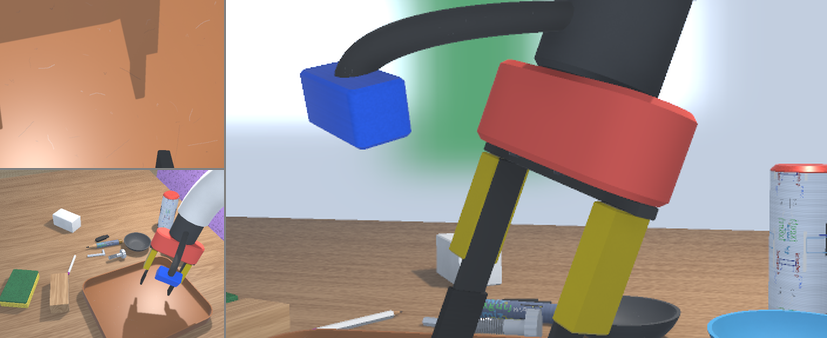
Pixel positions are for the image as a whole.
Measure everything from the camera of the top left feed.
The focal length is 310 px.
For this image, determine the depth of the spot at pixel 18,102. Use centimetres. About 16.1 centimetres from the camera.
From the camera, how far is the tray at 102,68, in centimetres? Maybe 16.8 centimetres.
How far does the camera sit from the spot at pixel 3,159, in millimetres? It's about 168 millimetres away.
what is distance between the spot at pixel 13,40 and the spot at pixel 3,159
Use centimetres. 6.6 centimetres
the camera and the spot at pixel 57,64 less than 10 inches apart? Yes.
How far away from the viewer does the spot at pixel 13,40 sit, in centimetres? Its depth is about 15.2 centimetres.
